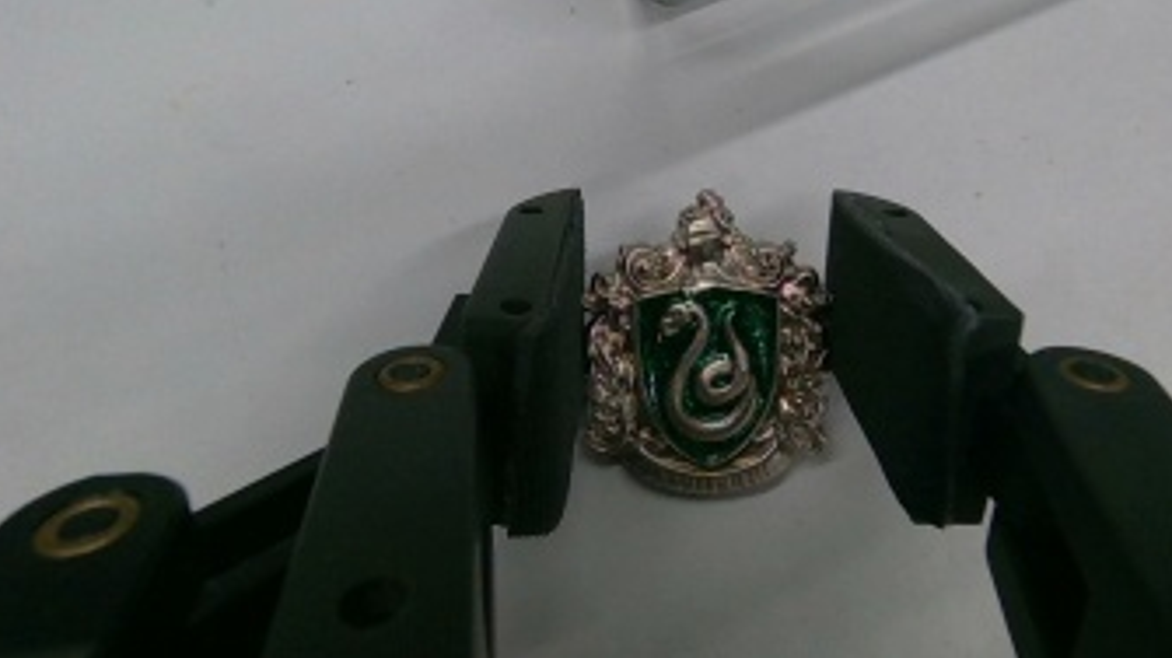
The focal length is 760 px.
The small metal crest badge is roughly 29 millimeters across.
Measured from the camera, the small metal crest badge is 90 millimeters away.
